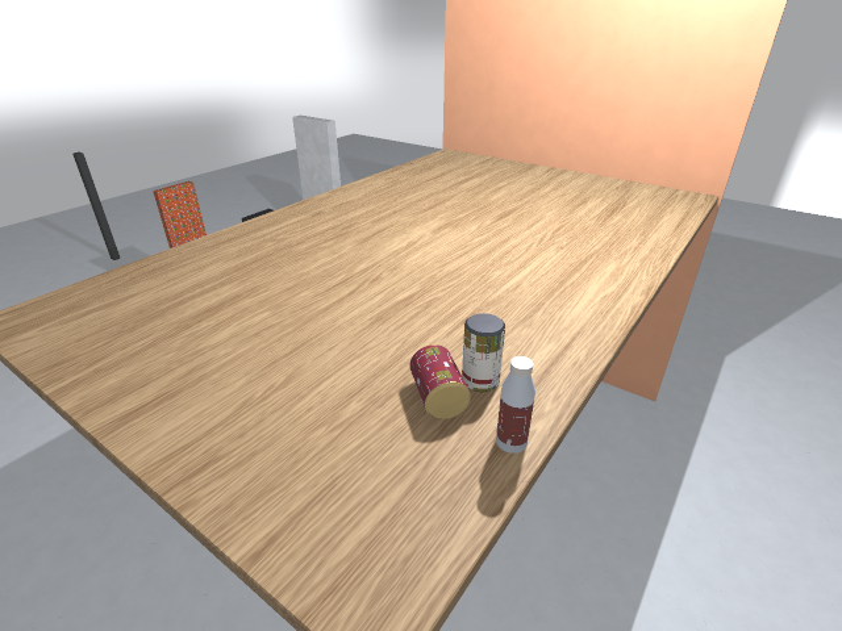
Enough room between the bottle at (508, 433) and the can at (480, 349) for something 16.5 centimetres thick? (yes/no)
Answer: no
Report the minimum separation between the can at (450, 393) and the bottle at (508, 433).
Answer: 5.8 centimetres
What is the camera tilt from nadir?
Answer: 58°
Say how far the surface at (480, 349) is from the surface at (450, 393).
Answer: 9.0 centimetres
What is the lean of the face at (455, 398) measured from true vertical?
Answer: 0°
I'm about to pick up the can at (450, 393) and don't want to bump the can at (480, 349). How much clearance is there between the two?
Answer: 1.3 centimetres
